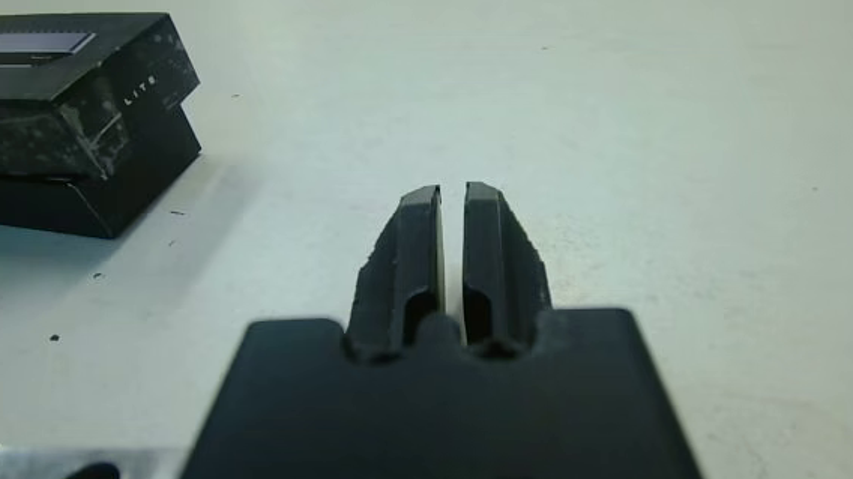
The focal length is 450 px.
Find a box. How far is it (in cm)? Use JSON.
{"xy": [81, 182], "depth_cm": 12.3}
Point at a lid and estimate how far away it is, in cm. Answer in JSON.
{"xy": [66, 75], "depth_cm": 11.4}
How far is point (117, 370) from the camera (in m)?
0.102
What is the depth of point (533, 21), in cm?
26.0
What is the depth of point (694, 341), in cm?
10.6
